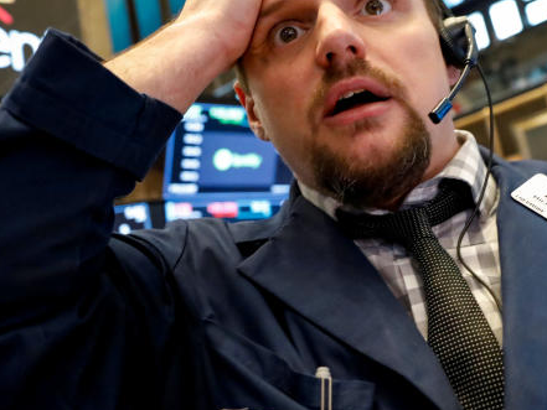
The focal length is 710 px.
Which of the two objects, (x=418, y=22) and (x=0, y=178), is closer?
(x=0, y=178)

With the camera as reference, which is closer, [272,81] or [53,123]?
[53,123]

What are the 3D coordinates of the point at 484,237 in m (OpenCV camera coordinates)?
(0.36, 0.05, 1.18)

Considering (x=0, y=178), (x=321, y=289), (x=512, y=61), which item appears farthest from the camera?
(x=512, y=61)

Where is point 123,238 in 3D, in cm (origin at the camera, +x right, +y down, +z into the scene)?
(-23, 5, 119)

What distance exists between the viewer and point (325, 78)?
3.73ft

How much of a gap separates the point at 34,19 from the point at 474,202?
3.36m

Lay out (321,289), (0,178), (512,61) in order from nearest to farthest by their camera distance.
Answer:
(0,178) → (321,289) → (512,61)

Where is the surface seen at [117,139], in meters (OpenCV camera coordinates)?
(-0.19, -0.08, 0.95)

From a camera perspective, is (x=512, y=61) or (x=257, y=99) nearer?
(x=257, y=99)

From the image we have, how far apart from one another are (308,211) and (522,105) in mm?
6242

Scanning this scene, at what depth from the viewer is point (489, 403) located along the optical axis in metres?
0.94

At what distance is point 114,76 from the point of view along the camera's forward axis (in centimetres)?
96

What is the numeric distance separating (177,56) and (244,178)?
102 inches

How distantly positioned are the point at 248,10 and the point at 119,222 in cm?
236

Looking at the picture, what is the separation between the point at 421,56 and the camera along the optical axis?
1.20 metres

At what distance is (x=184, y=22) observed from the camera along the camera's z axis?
1085 millimetres

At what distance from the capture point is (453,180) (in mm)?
1191

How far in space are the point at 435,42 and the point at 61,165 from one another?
69 centimetres

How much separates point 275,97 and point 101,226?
386 mm

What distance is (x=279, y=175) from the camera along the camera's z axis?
375 centimetres

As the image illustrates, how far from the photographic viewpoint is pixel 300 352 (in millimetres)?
1039

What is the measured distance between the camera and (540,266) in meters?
1.03
